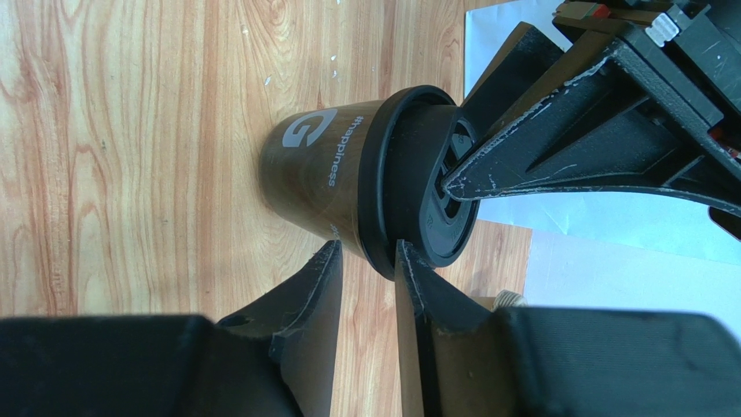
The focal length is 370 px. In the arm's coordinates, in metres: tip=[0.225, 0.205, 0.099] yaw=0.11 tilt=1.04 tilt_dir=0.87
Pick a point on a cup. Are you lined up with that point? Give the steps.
Cup: pixel (317, 169)
Going straight down, the gripper lands at: (364, 249)
Gap right in the image ≈ 0.005 m (as if seen from straight overhead; perspective puts the point's pixel left of the landing spot)
Gap up in the image ≈ 0.030 m
Image right, in the arm's axes = (cos(yaw), sin(yaw)) = (cos(0.11), sin(0.11)) = (0.994, 0.110)
Image up, in the arm's axes = (-sin(yaw), cos(yaw)) = (-0.110, 0.994)
Move = gap right × image right + gap up × image up = 0.005 × (0.994, 0.110) + 0.030 × (-0.110, 0.994) = (0.002, 0.030) m
Target = tip + move = (0.225, 0.205) + (0.002, 0.030) = (0.227, 0.235) m
Length of the move = √(0.002² + 0.030²) = 0.030 m
Lined up (within 0.02 m)? 0.030 ≥ 0.02, so no
